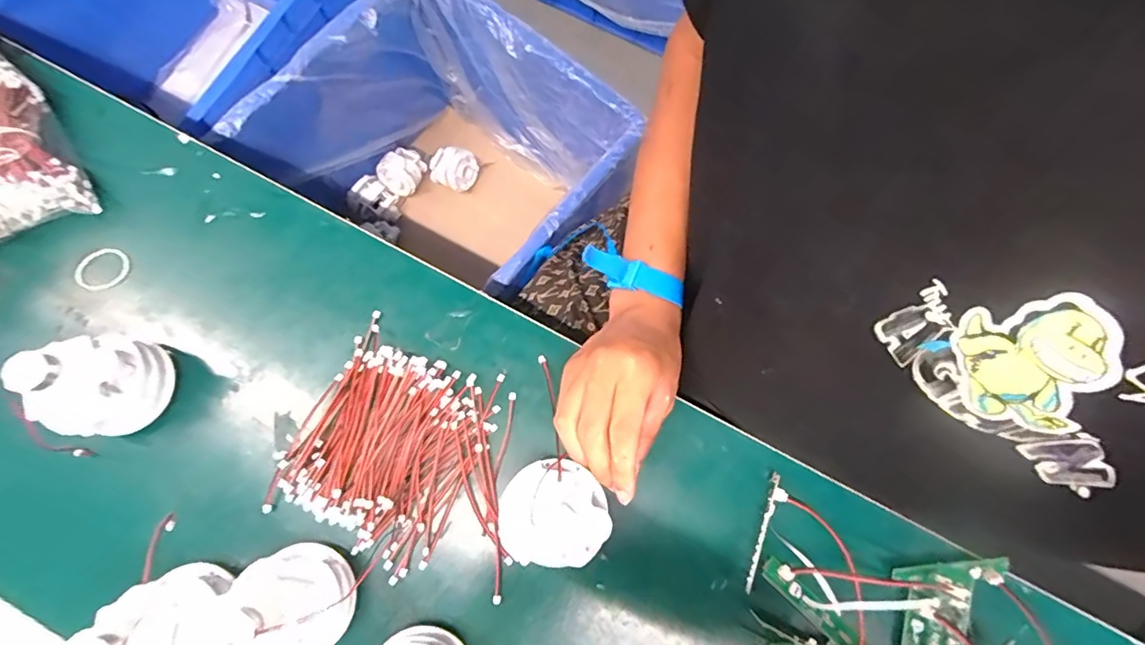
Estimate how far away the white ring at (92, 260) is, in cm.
40.3
